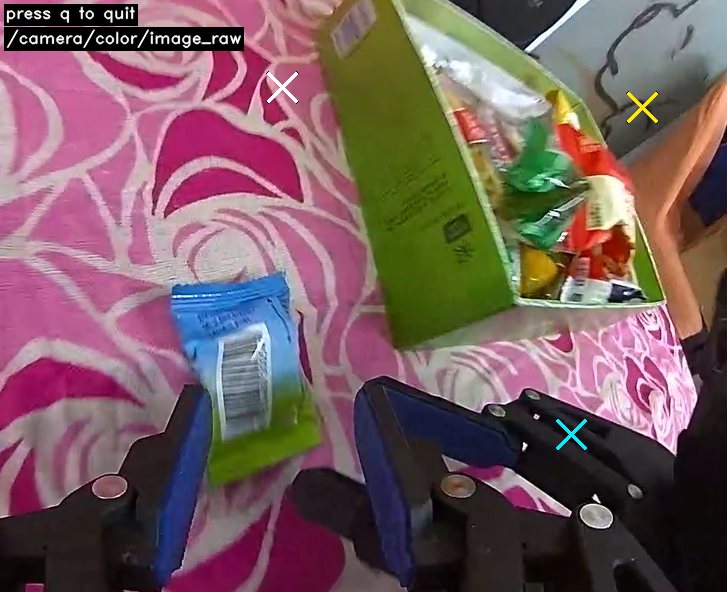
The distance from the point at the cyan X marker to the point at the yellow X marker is 114 centimetres.
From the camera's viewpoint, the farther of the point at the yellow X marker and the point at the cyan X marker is the point at the yellow X marker.
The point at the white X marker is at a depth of 24 centimetres.
